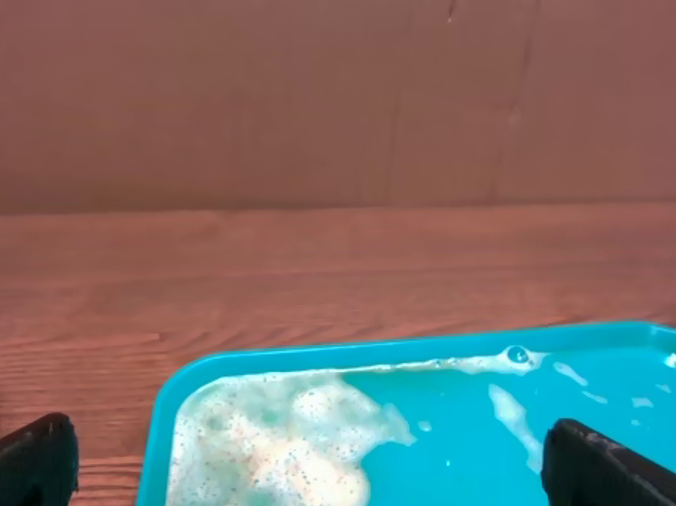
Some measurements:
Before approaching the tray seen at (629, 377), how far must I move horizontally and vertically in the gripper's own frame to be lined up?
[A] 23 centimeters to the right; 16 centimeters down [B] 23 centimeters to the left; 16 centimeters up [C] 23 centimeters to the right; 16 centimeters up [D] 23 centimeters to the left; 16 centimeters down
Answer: A
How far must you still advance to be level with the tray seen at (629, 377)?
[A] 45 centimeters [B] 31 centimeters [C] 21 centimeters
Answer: C
